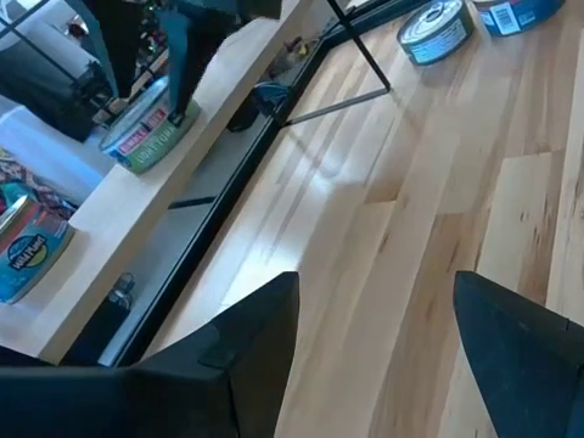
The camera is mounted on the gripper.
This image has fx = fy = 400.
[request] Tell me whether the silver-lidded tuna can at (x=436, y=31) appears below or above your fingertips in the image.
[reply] above
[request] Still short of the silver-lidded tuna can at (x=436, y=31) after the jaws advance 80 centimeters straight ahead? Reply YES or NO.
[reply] NO
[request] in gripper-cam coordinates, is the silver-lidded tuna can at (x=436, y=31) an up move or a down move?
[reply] up
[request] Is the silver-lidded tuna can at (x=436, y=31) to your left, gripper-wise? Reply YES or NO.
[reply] NO
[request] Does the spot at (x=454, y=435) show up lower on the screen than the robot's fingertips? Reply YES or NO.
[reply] YES
